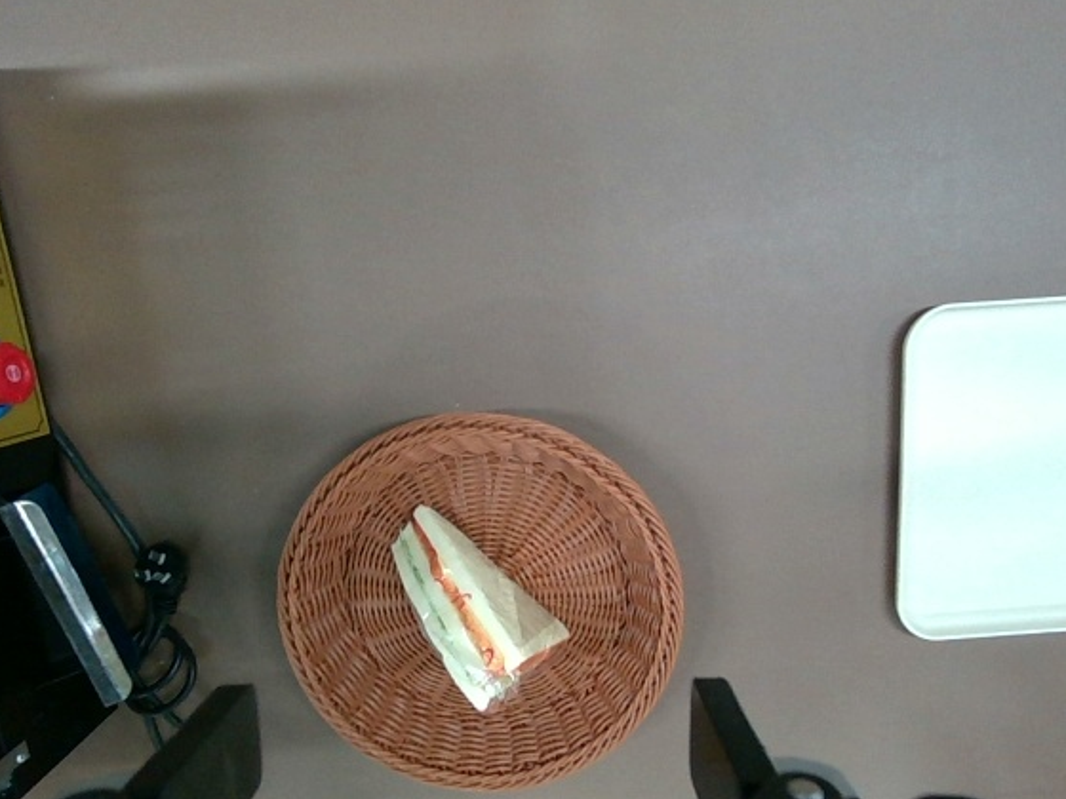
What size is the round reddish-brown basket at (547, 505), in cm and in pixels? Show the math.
True span ≈ 28.9 cm
Edges: (278, 601), (682, 601)
Span in the image = 682 − 278 = 404 px
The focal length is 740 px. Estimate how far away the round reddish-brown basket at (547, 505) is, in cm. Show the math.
Distance = focal length × true span ÷ span in the image = 740 × 28.9 ÷ 404 = 52.9 cm
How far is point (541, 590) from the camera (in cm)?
56.2
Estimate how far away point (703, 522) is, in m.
0.577
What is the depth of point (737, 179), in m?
0.523
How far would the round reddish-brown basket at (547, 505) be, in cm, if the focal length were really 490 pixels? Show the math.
Distance = focal length × true span ÷ span in the image = 490 × 28.9 ÷ 404 = 35.1 cm
